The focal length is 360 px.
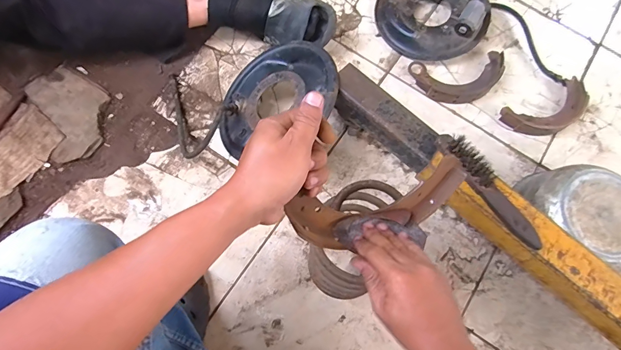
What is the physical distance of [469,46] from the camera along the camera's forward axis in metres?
0.871

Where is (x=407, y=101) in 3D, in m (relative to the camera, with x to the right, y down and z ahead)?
(0.229, -0.175, 0.856)

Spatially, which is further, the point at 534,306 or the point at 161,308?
the point at 534,306

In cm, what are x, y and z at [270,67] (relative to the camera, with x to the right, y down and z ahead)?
(-8.7, -23.8, 79.5)

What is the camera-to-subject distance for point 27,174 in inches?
28.94

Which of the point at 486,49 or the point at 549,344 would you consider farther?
the point at 486,49

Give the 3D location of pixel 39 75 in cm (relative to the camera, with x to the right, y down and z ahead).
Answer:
(-61.0, -22.4, 81.1)

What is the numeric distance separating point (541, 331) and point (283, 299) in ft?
1.685

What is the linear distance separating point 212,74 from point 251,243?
408 mm

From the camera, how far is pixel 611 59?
0.908 m

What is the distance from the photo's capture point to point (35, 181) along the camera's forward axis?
740 mm

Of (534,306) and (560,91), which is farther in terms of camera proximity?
(560,91)

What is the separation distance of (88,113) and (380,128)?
0.615m

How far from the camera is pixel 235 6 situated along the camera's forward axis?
76.9 centimetres

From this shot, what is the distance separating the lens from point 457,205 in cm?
63.9

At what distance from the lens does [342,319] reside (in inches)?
27.42

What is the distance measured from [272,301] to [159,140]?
42.6cm

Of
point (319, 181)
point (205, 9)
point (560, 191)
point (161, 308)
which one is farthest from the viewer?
point (205, 9)

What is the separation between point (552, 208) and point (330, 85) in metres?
0.466

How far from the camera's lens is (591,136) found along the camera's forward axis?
2.747ft

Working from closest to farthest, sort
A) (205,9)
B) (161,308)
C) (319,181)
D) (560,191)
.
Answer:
(161,308), (319,181), (560,191), (205,9)

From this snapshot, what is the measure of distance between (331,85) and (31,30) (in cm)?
60.7

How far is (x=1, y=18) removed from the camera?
26.23 inches
